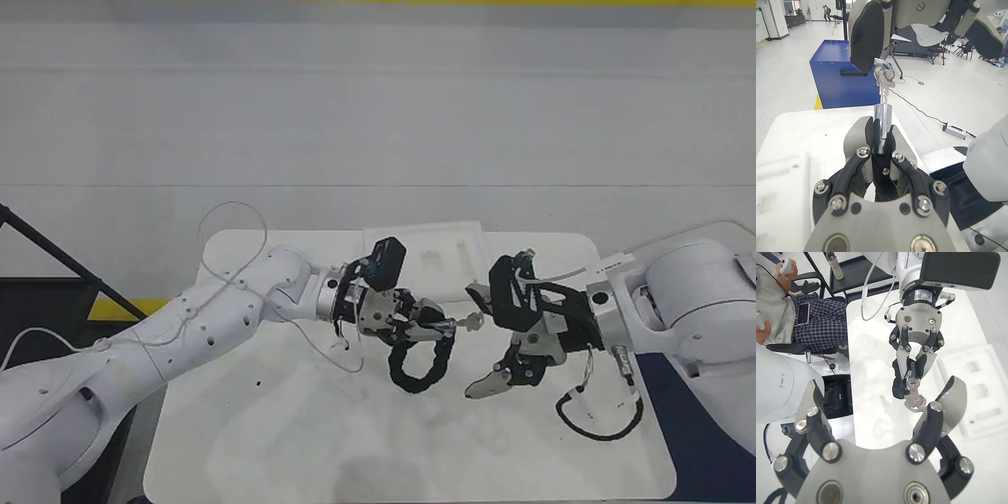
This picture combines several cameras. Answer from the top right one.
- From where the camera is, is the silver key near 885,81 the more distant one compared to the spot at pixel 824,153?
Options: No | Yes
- No
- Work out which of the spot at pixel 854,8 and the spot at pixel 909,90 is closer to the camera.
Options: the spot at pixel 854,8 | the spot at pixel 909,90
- the spot at pixel 854,8
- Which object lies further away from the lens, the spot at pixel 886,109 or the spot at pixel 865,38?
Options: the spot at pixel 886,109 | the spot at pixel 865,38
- the spot at pixel 886,109
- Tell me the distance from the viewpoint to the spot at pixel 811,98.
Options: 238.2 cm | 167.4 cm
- 167.4 cm
